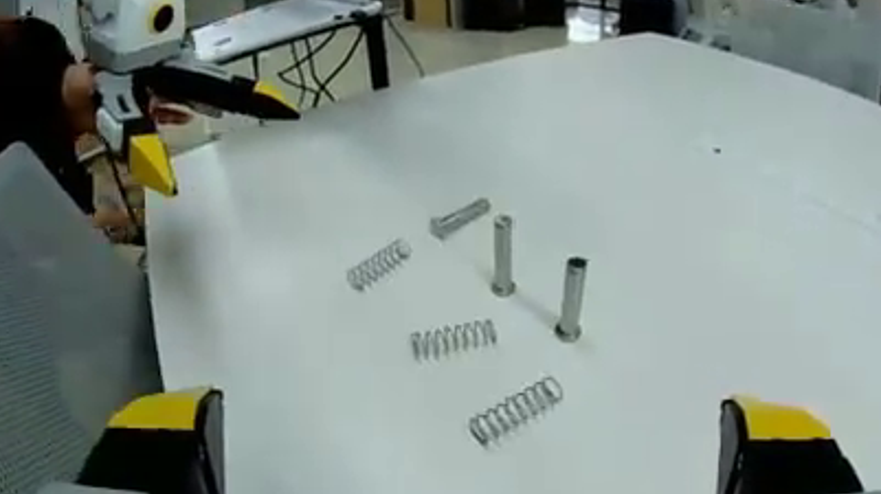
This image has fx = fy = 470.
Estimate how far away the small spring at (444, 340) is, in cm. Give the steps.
Real span: about 5.5 cm
Opposite edges: (411, 348), (495, 330)
Span in the image = sqrt((495 - 411)^2 + (348 - 330)^2) = 86 px
Depth = focal length * real span / span in the image = 470 * 5.5 / 86 = 30.1 cm
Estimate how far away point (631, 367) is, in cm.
25.4
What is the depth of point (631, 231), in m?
0.375
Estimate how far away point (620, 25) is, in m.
4.370
